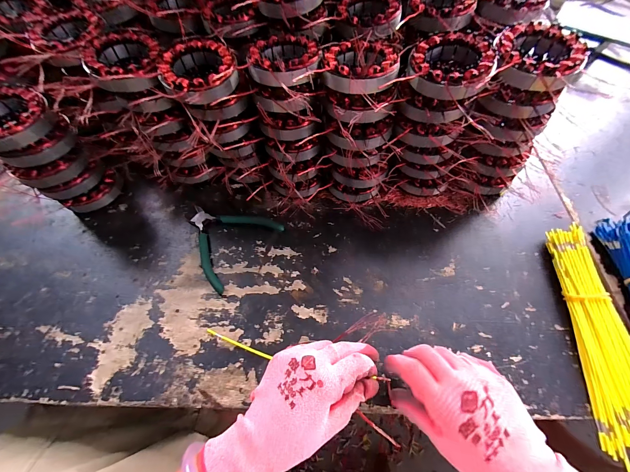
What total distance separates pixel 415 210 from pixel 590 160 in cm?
30.7

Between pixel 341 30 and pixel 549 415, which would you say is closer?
pixel 549 415

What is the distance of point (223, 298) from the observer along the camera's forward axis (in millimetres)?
349

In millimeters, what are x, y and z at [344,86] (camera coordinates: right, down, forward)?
(33, -164, 295)

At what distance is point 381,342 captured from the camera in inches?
12.42

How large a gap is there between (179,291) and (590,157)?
67.3 centimetres

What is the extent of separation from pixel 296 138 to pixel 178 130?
17.1 cm

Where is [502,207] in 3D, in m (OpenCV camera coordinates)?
(0.285, -0.043, 0.408)

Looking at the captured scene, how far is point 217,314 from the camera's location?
1.110 ft

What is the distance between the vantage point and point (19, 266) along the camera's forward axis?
0.374 metres

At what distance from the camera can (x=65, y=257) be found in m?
0.380

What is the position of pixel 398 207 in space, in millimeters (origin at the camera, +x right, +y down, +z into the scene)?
(131, -45, 421)

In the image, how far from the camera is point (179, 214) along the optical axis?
1.383ft

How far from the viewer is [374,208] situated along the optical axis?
0.418 meters

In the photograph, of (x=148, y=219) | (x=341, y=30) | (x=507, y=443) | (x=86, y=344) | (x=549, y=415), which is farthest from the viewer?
(x=148, y=219)

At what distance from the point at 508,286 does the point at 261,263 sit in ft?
1.077

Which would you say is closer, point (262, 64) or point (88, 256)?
point (262, 64)

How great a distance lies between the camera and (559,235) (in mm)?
359

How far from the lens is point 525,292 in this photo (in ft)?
1.123

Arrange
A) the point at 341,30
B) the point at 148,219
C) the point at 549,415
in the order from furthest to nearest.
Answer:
the point at 148,219, the point at 341,30, the point at 549,415

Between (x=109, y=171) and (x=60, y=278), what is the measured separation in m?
0.178

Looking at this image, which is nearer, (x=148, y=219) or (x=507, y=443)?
(x=507, y=443)

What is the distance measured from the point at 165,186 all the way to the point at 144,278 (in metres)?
0.155
